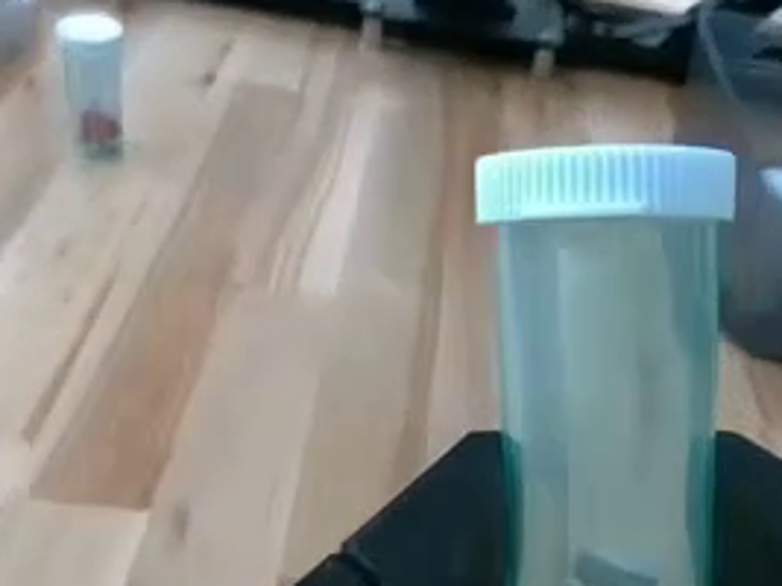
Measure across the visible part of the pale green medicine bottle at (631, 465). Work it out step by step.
Physical size ≈ 2.1 cm
Edge pixels: (505, 465), (713, 465)
Size in pixels = 713 − 505 = 208 px
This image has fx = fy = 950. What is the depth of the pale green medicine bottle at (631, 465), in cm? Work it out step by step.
Distance from the camera = focal length × physical size / size in pixels = 950 × 2.1 / 208 = 9.6 cm
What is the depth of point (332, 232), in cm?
44.3
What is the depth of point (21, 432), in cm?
32.5
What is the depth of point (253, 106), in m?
0.514
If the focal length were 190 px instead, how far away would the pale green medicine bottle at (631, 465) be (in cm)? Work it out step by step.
Distance from the camera = focal length × physical size / size in pixels = 190 × 2.1 / 208 = 1.9 cm
